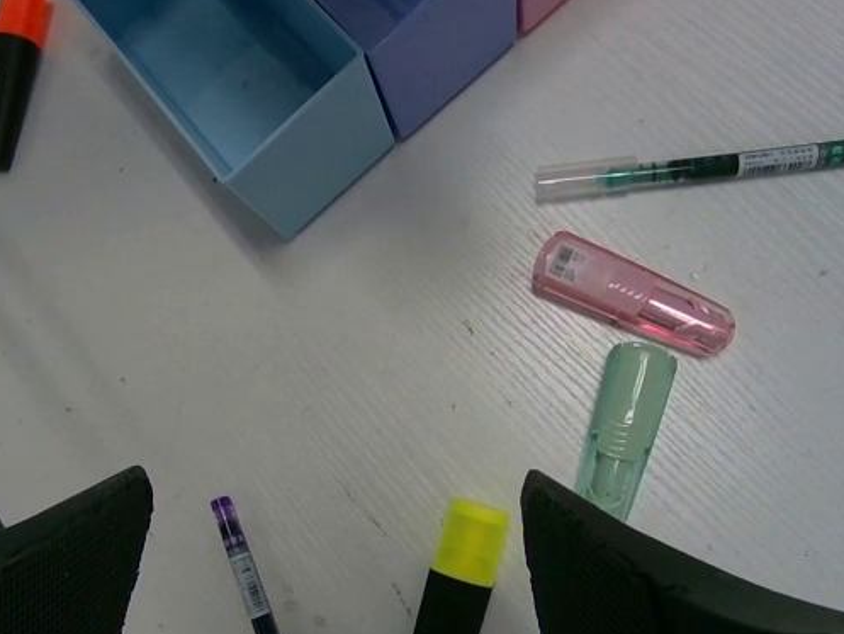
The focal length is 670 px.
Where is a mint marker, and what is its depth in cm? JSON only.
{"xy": [625, 424], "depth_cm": 27.0}
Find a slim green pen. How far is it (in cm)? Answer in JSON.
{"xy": [719, 164], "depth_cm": 28.0}
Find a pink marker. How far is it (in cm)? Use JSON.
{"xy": [634, 294], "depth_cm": 27.6}
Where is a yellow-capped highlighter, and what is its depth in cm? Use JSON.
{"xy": [450, 624], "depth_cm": 27.9}
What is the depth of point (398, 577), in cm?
29.9
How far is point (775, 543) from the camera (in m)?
0.265
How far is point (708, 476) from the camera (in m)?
0.273
